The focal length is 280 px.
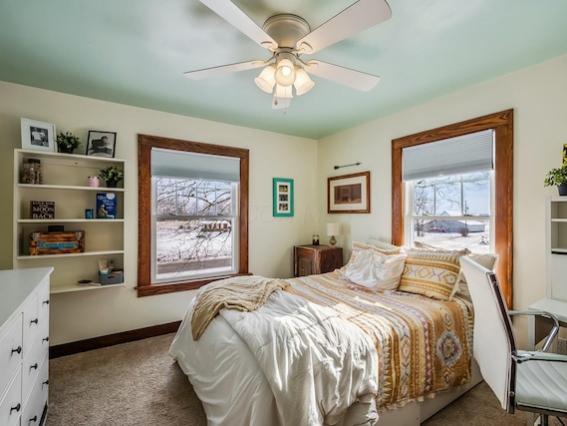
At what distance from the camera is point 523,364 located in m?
1.50

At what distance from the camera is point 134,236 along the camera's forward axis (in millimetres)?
3094

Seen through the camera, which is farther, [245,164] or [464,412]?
[245,164]

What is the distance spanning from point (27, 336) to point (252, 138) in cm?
308

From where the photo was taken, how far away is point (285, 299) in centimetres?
203

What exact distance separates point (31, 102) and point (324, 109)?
113 inches

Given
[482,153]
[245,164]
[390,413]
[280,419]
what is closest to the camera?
[280,419]

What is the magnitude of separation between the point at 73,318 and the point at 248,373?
2387 mm

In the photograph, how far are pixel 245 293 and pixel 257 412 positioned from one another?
944 mm

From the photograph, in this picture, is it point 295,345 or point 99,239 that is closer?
point 295,345

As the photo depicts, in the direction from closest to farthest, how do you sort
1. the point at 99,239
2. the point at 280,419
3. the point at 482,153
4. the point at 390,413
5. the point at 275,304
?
the point at 280,419 < the point at 390,413 < the point at 275,304 < the point at 482,153 < the point at 99,239

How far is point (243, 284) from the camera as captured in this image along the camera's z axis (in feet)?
7.76

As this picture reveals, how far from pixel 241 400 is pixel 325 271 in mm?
2435

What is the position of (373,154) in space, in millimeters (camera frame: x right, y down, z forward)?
(1149, -751, 3500)

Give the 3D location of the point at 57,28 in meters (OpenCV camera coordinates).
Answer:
(-1.44, -1.17, 1.78)

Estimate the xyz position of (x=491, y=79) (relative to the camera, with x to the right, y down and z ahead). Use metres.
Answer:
(1.84, -1.18, 2.40)

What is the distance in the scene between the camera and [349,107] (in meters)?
3.03

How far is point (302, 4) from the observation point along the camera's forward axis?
152 cm

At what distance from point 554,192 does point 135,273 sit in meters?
3.98

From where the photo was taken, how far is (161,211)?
3315mm

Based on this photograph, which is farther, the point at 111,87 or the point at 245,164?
the point at 245,164

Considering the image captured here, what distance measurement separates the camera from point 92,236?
291 cm

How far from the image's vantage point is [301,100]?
9.35 ft
